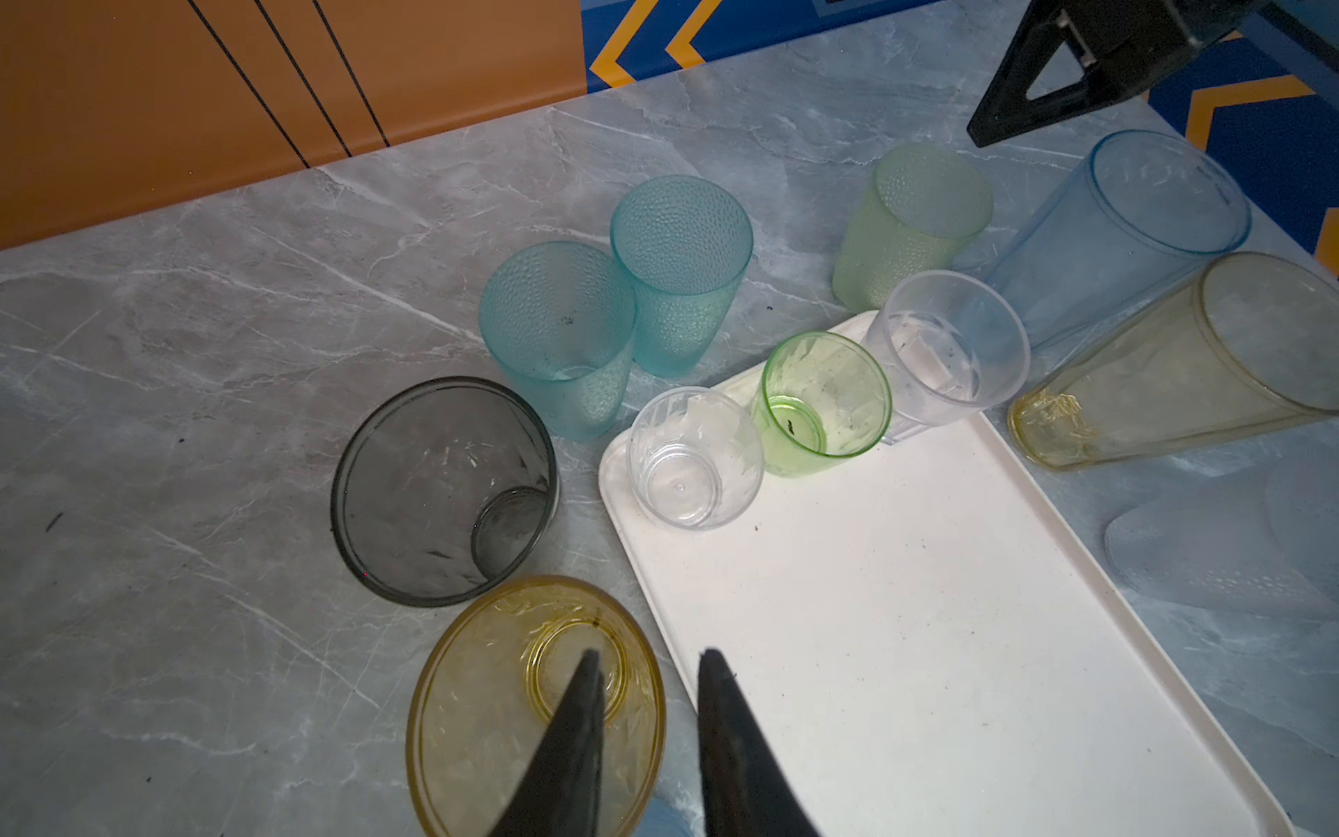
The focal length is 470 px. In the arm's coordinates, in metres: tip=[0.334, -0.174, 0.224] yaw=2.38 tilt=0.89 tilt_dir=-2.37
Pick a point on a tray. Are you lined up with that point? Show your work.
Tray: pixel (964, 690)
Where the gripper would land if lowered vertically: (638, 663)
Error right in the image ≈ 0.203 m
Error up in the image ≈ -0.022 m
Image right, in the arm's axes = (cos(yaw), sin(yaw)) = (cos(2.38), sin(2.38)) = (-0.724, 0.690)
Image up, in the arm's axes = (-sin(yaw), cos(yaw)) = (-0.690, -0.724)
Move = error right * image right + error up * image up = 0.203 * (-0.724, 0.690) + (-0.022) * (-0.690, -0.724) = (-0.132, 0.156) m
Goal = tip + move = (0.334, -0.174) + (-0.132, 0.156) = (0.202, -0.018) m
Length of the move = sqrt((-0.132)^2 + 0.156^2) = 0.204 m
Lined up (within 0.02 m)? 0.204 >= 0.02, so no
